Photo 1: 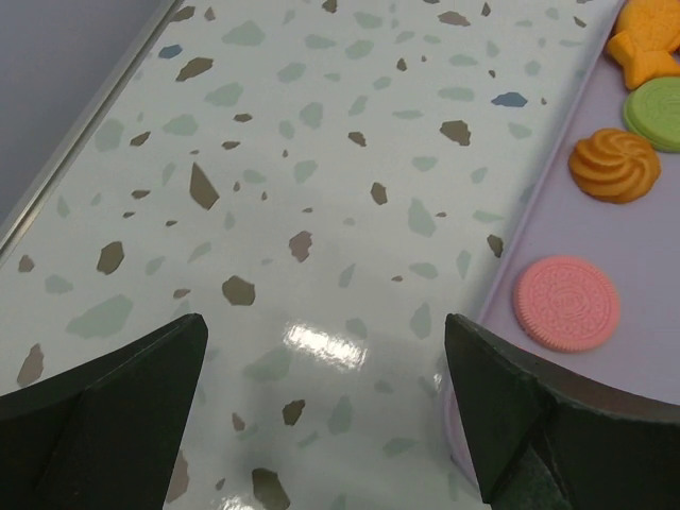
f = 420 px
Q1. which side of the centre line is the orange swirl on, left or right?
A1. right

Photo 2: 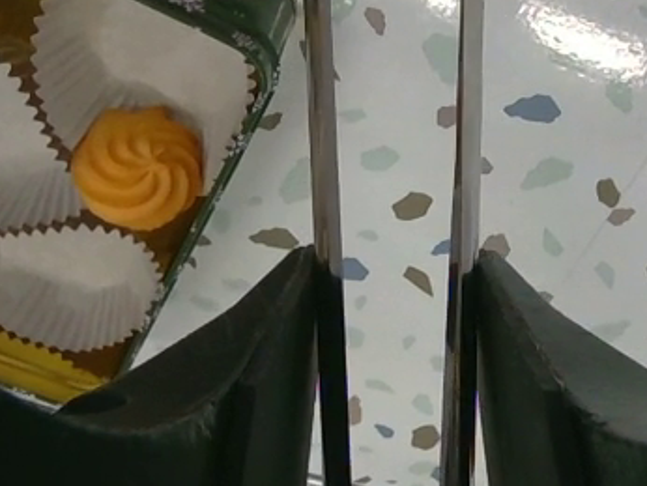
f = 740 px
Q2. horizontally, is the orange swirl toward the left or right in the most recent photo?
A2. left

